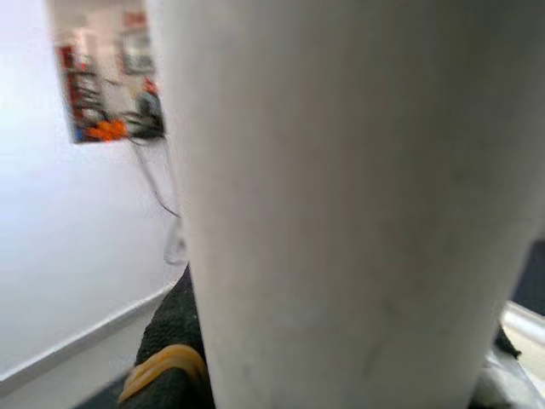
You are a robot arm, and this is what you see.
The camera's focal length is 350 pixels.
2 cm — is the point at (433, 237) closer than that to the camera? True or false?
False
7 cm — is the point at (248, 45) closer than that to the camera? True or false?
True
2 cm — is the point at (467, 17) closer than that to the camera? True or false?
False
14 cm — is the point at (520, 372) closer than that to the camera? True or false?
True
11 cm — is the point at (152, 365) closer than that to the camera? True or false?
True
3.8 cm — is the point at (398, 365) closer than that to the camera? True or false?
False
